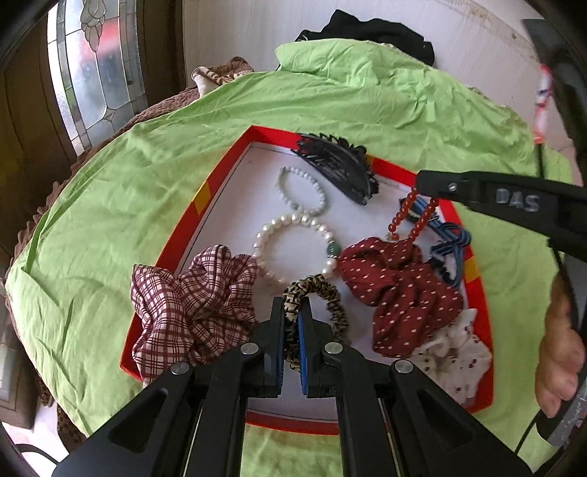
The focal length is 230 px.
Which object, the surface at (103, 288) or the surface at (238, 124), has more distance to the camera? The surface at (238, 124) is farther.
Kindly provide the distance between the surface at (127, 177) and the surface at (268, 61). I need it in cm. My estimate is 82.8 centimetres.
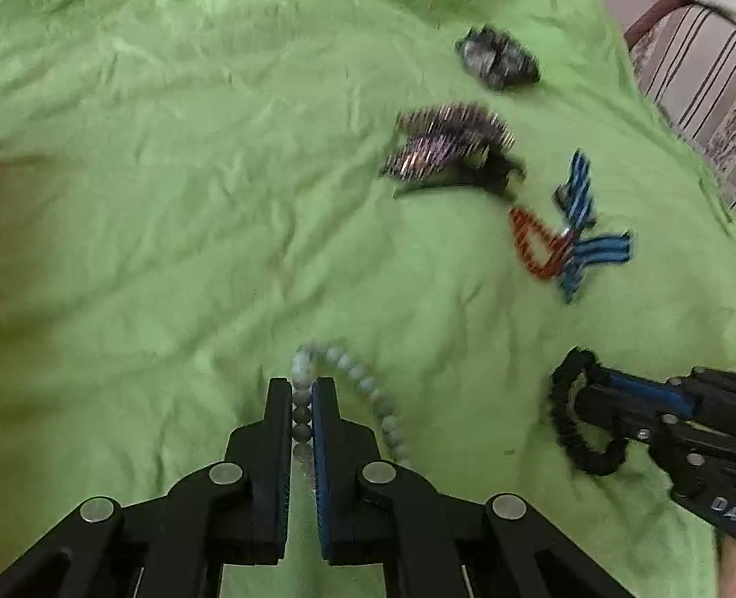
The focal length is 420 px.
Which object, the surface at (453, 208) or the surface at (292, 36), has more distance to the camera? The surface at (292, 36) is farther.
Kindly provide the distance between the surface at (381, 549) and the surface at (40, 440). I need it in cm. My estimate is 10.3 centimetres.
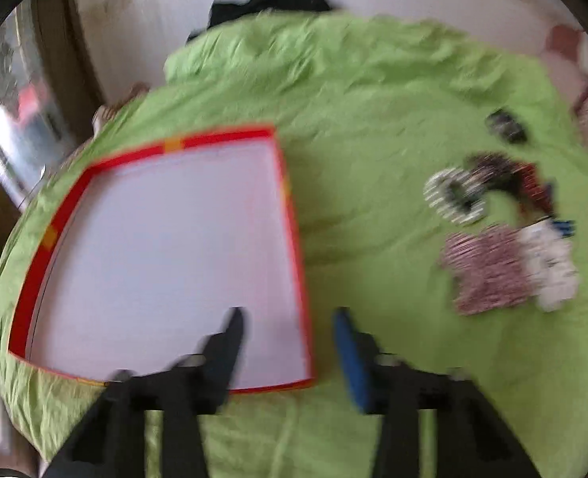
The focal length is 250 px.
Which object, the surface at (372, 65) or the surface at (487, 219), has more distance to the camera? The surface at (372, 65) is farther.
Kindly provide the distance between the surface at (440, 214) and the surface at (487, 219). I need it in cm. My estimate is 5.8 centimetres.
